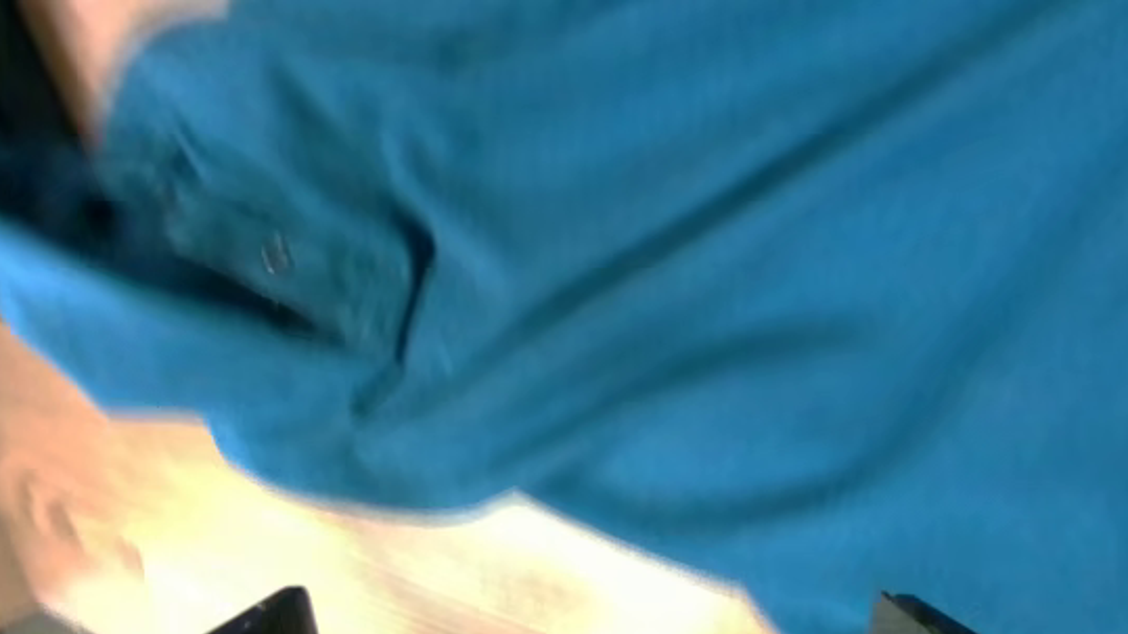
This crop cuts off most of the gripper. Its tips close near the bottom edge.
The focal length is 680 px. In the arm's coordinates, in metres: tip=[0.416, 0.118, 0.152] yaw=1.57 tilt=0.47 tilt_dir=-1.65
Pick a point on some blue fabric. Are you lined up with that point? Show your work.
Blue fabric: pixel (792, 275)
Where the gripper would land: (826, 315)
Error right in the image ~ -0.013 m
Error up in the image ~ 0.012 m
Image right, in the arm's axes = (cos(yaw), sin(yaw)) = (cos(1.57), sin(1.57)) = (0.001, 1.000)
Image up, in the arm's axes = (-sin(yaw), cos(yaw)) = (-1.000, 0.001)
Move = error right * image right + error up * image up = -0.013 * (0.001, 1.000) + 0.012 * (-1.000, 0.001) = (-0.012, -0.013) m
Target = tip + move = (0.416, 0.118) + (-0.012, -0.013) = (0.404, 0.105) m
Length of the move = sqrt((-0.012)**2 + (-0.013)**2) = 0.018 m
Lined up (within 0.02 m)? 0.018 < 0.02, so yes
